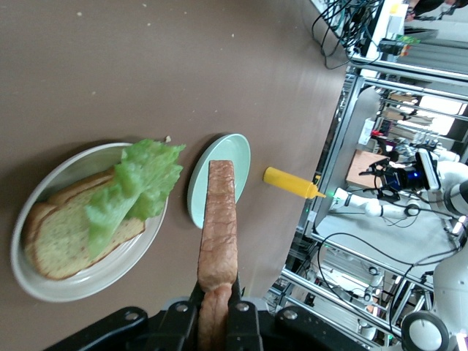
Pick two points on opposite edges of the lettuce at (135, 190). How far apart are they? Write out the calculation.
Real span ≈ 15.6 cm
Edges: (91, 257), (166, 144)
Span in the image = √((166 − 91)² + (257 − 144)²) = 136 px
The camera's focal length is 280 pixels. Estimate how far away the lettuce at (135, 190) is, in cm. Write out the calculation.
Depth = focal length × real span ÷ span in the image = 280 × 15.6 ÷ 136 = 32.1 cm
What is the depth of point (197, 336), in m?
0.113
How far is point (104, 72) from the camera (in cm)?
29.8
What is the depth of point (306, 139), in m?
1.090
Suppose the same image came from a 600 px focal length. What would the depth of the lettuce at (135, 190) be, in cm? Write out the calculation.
Depth = focal length × real span ÷ span in the image = 600 × 15.6 ÷ 136 = 68.8 cm
